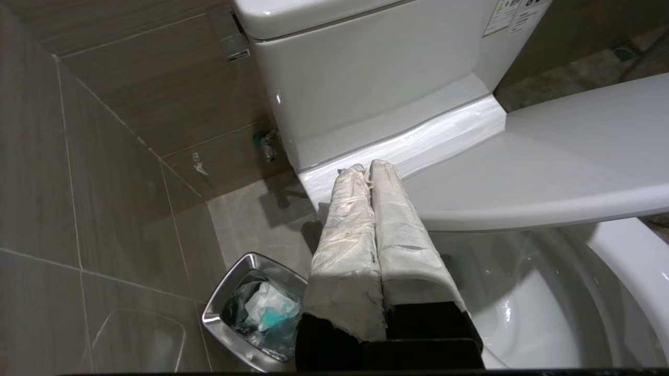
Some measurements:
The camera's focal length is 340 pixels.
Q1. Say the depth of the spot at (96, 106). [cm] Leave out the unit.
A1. 58.5

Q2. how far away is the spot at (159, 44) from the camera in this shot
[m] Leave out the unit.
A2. 0.562

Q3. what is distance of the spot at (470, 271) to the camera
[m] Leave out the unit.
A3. 0.676

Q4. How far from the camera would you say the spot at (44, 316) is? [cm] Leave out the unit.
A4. 29.6

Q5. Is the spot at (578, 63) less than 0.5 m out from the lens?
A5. No

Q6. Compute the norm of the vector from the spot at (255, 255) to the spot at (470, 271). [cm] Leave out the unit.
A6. 43.0

